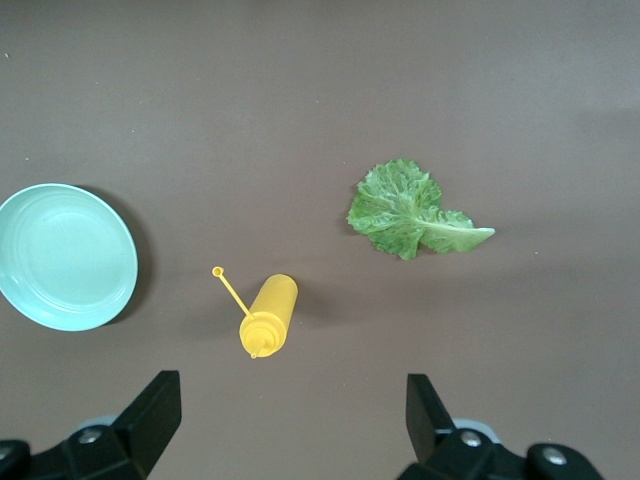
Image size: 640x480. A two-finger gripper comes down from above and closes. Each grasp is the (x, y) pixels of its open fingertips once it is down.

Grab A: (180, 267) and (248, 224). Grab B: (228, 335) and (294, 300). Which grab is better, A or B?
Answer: B

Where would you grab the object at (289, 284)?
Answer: [[238, 312], [296, 330]]

